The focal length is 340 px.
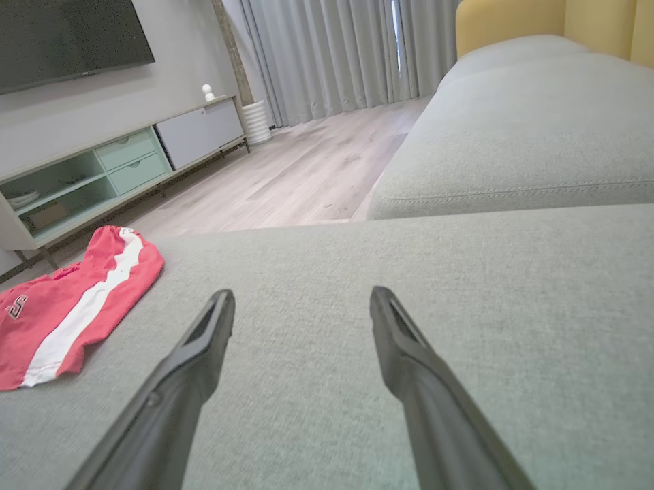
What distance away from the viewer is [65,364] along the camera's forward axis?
0.797 ft

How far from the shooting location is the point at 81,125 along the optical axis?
6.662 feet

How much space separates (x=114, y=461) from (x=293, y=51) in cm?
401.2

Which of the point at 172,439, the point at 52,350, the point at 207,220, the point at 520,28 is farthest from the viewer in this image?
the point at 520,28

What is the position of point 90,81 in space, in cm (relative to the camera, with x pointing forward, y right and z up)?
(209.0, -151.9, 106.2)

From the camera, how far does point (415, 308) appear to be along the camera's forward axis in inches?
8.72

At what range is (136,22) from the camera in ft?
7.568

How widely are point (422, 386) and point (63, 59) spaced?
2613 mm

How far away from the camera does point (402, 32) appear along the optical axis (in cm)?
314.9

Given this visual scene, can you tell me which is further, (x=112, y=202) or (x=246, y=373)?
(x=112, y=202)

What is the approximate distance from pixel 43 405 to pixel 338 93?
3.761 metres

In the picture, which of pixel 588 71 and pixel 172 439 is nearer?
pixel 172 439

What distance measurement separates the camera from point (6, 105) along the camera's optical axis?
1.667m

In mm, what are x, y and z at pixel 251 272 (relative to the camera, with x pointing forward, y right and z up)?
(321, -73, -27)

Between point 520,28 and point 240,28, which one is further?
point 240,28

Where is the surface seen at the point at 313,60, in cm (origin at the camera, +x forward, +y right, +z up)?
(350.3, -14.1, 185.0)

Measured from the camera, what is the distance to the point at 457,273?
248mm

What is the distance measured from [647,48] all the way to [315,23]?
2984mm

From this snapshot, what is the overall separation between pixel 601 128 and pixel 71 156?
7.183 ft

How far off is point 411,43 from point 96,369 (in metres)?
3.592

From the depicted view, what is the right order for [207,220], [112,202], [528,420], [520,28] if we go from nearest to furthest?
1. [528,420]
2. [207,220]
3. [112,202]
4. [520,28]

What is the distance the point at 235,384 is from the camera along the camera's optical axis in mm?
198

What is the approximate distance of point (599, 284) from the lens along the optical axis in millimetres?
208
